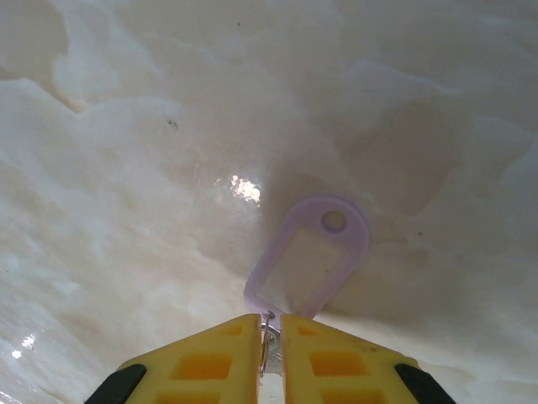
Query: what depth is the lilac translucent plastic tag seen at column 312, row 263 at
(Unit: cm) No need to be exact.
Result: 9cm.
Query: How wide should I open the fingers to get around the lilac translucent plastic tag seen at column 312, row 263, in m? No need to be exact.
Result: 0.02m.
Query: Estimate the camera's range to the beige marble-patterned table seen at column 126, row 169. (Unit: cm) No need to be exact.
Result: 10cm.
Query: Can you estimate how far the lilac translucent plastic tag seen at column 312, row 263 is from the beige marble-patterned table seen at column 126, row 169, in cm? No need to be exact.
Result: 6cm.
